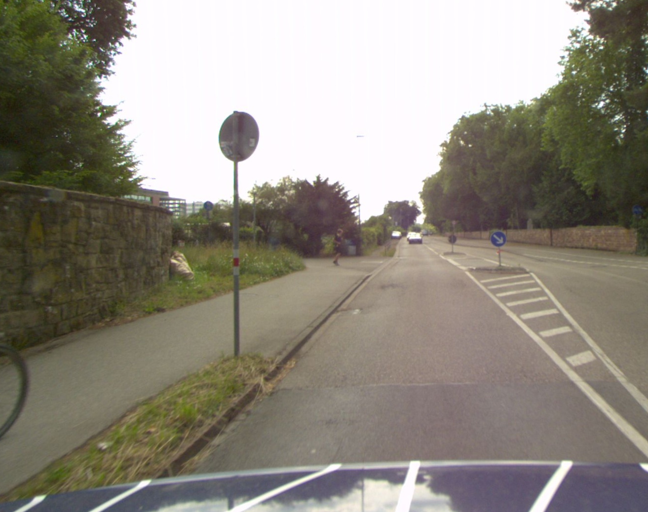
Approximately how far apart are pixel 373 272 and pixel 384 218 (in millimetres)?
39397

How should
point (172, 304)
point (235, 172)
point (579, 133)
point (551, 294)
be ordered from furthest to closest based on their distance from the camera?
point (579, 133) > point (551, 294) > point (172, 304) > point (235, 172)

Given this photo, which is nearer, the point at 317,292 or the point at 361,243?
the point at 317,292

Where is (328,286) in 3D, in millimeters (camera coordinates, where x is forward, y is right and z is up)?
(13440, 252, -885)

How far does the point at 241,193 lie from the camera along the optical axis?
2930 centimetres

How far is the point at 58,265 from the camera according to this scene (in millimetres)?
6959

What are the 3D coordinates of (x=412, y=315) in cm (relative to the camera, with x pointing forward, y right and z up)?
(902, 186, -121)

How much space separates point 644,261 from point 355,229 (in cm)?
1752

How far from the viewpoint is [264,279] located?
14.1 metres

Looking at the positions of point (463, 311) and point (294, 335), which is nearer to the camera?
point (294, 335)

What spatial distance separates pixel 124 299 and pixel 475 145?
70.2 meters

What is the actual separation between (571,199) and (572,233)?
388 centimetres

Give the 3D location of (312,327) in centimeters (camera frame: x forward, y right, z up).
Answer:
(812, -12, -124)

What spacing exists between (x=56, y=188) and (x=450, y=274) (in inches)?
477

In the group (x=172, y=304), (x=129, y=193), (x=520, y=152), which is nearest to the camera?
(x=172, y=304)

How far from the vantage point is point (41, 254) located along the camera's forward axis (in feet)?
21.7

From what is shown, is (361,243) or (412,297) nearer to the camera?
(412,297)

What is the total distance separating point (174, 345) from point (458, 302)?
5.96 meters

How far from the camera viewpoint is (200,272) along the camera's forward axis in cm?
1531

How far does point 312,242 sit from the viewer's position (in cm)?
2976

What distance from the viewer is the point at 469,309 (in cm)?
899

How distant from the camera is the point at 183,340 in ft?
23.9

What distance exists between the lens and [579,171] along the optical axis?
3320 centimetres
